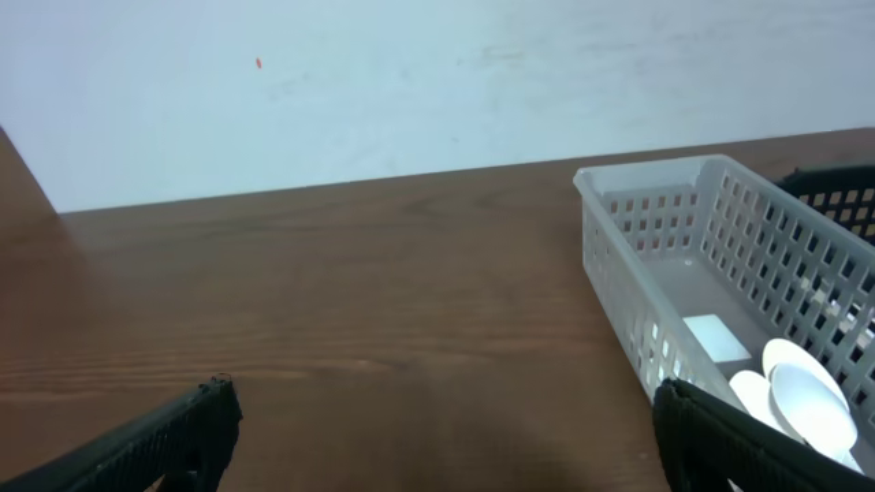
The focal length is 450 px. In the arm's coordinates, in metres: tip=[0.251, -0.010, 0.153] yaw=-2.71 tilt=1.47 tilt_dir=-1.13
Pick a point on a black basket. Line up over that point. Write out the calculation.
Black basket: pixel (837, 190)
Spot straight below the gripper: below the picture
Offset right in the picture ≈ 0.298 m
Offset up in the picture ≈ 0.245 m
Picture right, in the arm's axes = (cos(yaw), sin(yaw)) = (cos(-2.71), sin(-2.71)) = (-0.908, -0.418)
Picture up, in the arm's axes = (-sin(yaw), cos(yaw)) = (0.418, -0.908)
Move = offset right * picture right + offset up * picture up = 0.298 * (-0.908, -0.418) + 0.245 * (0.418, -0.908) = (-0.168, -0.347) m
New position = tip + move = (0.251, -0.010) + (-0.168, -0.347) = (0.083, -0.357) m
Length of the move = sqrt((-0.168)^2 + (-0.347)^2) = 0.386 m
Lined up to begin with (within 0.02 m)? 0.386 >= 0.02, so no
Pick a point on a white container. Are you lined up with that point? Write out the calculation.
White container: pixel (706, 245)
Spot straight below the gripper: below the picture
Offset right in the picture ≈ 0.219 m
Offset up in the picture ≈ 0.263 m
Picture right, in the arm's axes = (cos(yaw), sin(yaw)) = (cos(-2.71), sin(-2.71)) = (-0.908, -0.418)
Picture up, in the arm's axes = (-sin(yaw), cos(yaw)) = (0.418, -0.908)
Move = offset right * picture right + offset up * picture up = 0.219 * (-0.908, -0.418) + 0.263 * (0.418, -0.908) = (-0.089, -0.330) m
New position = tip + move = (0.251, -0.010) + (-0.089, -0.330) = (0.162, -0.340) m
Length of the move = sqrt((-0.089)^2 + (-0.330)^2) = 0.342 m
Lined up (within 0.02 m)? 0.342 >= 0.02, so no
